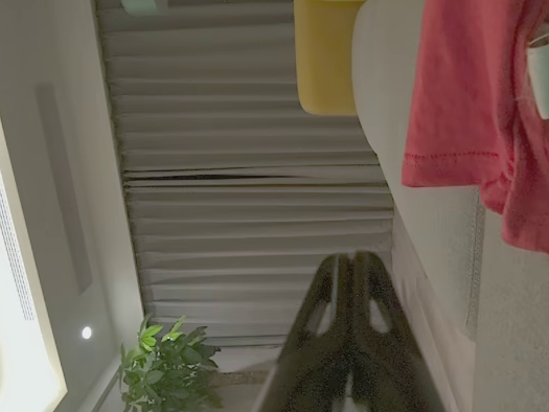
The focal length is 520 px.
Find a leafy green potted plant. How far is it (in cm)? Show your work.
Position in the image: (166, 368)
Opposite edges: (124, 408), (208, 344)
Size in the image = sqrt((208 - 124)^2 + (408 - 344)^2) = 106 px
Actual size ≈ 70.7 cm
Distance = focal length * actual size / size in the image = 520 * 70.7 / 106 = 346.8 cm
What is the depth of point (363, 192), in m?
3.87
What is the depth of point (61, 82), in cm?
337.2
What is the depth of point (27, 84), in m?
3.03
